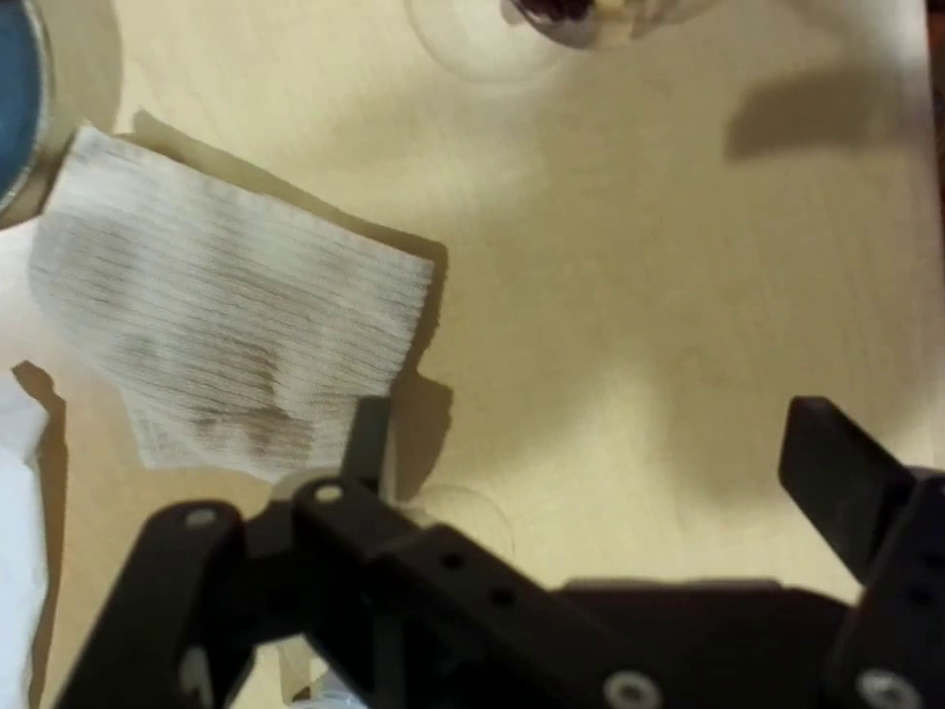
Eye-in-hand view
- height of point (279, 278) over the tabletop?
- 18 millimeters
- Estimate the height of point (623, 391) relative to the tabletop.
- 0 millimeters
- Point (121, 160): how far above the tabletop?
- 26 millimeters
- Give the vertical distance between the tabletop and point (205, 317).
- 32 millimeters
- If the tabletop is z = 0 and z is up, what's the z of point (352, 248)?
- 17 millimeters
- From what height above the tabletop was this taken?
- 388 millimeters
